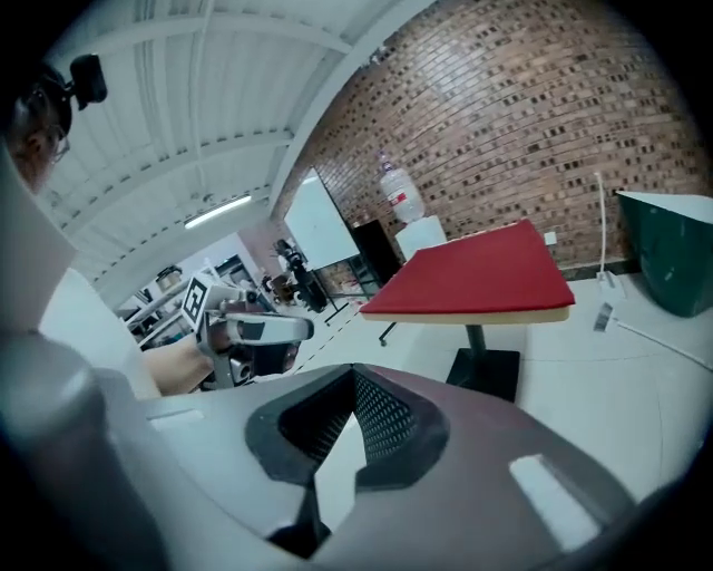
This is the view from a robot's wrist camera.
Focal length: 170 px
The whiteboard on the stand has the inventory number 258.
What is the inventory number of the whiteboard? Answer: The whiteboard's inventory number is 258.
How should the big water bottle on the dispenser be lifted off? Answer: Upright, with both hands
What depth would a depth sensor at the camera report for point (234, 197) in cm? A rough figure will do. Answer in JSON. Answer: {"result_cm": 283}
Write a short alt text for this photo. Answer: A fisheye view past a gripper shows a red-topped table, a whiteboard and a water dispenser in a workshop-like room.
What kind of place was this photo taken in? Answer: It was taken in a large indoor room with a patterned brick wall, a pale tiled floor and a white ribbed ceiling.
